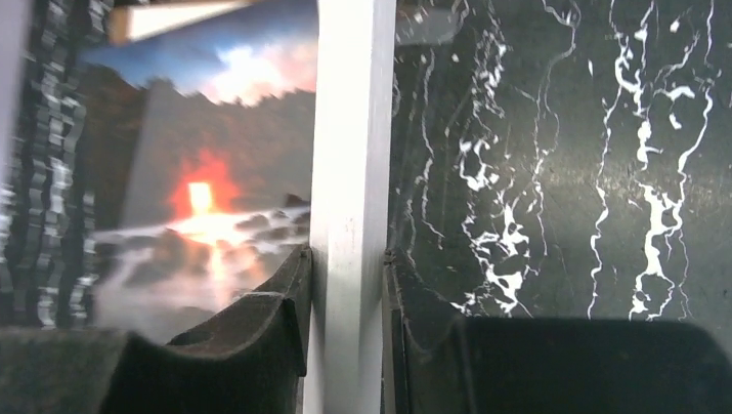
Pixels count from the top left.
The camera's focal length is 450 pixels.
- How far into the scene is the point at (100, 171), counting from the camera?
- 497 mm
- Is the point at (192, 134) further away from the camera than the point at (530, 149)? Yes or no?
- Yes
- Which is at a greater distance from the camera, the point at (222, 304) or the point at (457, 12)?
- The point at (222, 304)
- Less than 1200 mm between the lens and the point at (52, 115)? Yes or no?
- Yes
